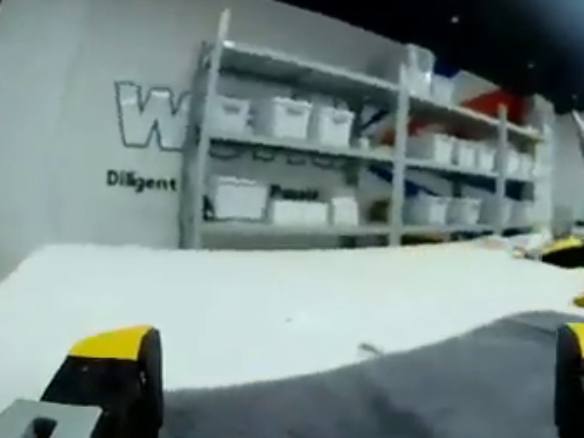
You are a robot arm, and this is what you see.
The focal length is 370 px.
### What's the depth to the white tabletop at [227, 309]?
About 22.6 inches from the camera.

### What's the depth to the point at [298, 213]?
About 107.2 inches from the camera.

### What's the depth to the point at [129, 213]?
About 97.6 inches from the camera.

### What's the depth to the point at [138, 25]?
About 90.9 inches from the camera.

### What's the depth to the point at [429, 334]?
About 19.0 inches from the camera.

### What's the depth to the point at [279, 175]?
About 117.7 inches from the camera.

